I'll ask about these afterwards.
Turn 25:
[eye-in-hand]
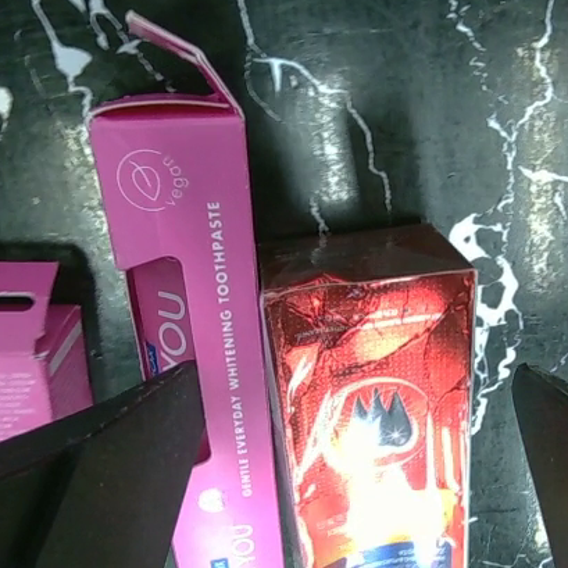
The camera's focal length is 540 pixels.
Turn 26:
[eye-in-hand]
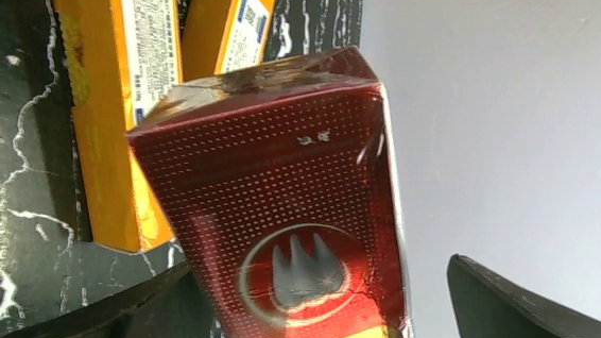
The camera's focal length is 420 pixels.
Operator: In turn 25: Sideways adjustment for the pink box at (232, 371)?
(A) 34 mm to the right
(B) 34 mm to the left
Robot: B
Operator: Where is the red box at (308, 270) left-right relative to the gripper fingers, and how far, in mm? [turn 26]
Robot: 6 mm to the left
